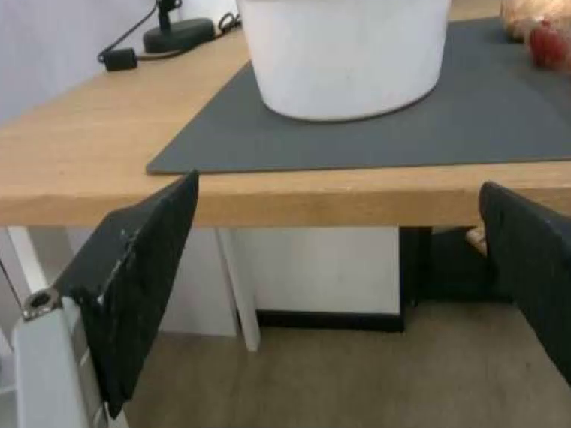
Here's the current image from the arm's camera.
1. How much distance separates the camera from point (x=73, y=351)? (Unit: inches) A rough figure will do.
The camera is 3 inches from point (x=73, y=351).
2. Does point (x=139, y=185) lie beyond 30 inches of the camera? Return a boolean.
False
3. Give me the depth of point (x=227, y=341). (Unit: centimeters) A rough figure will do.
About 127 centimeters.
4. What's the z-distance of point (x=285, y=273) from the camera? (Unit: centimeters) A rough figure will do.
Looks like 118 centimeters.
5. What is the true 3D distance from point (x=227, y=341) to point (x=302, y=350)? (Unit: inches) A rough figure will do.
About 10 inches.
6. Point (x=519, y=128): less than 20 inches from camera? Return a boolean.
True
